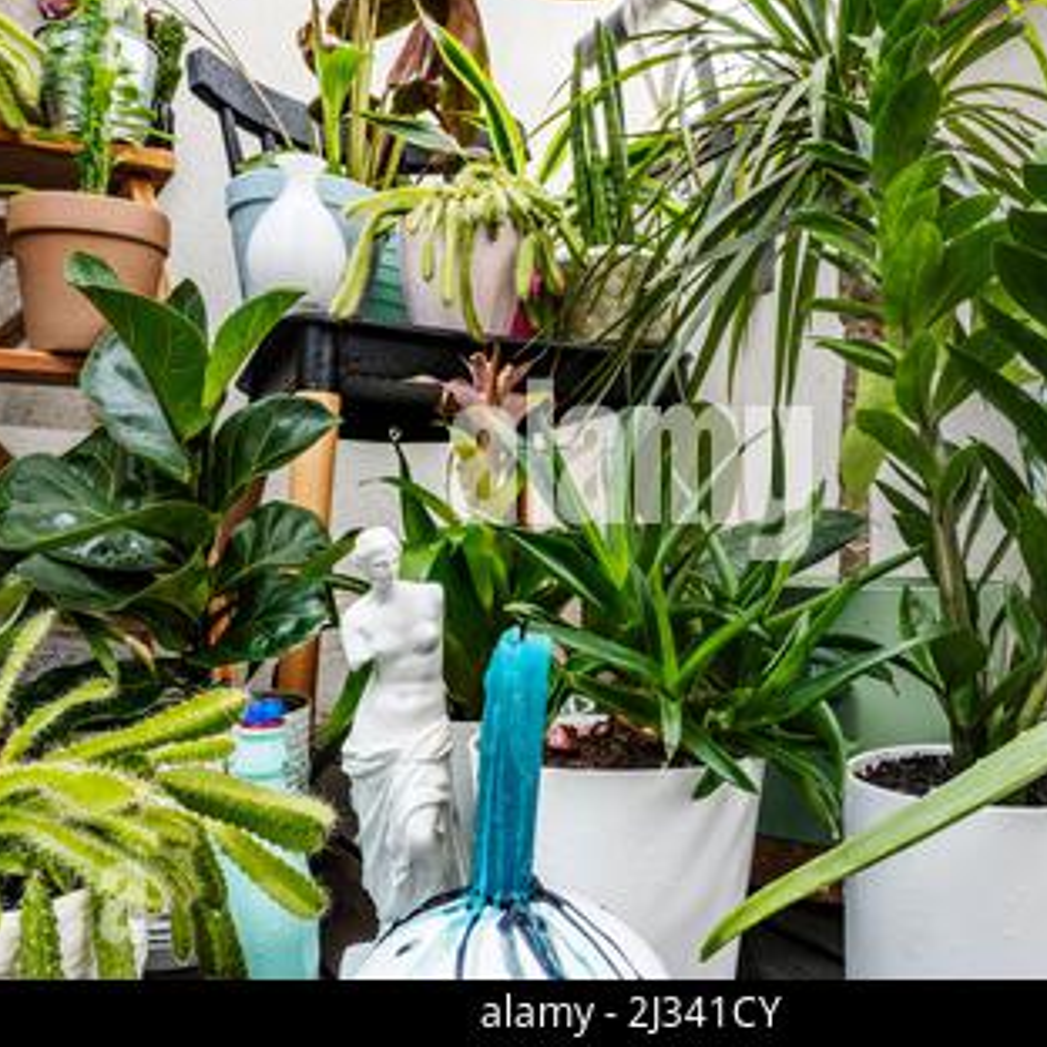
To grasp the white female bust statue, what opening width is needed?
~7.0cm.
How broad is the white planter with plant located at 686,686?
~22.4cm.
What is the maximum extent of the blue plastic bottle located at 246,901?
~18.3cm.
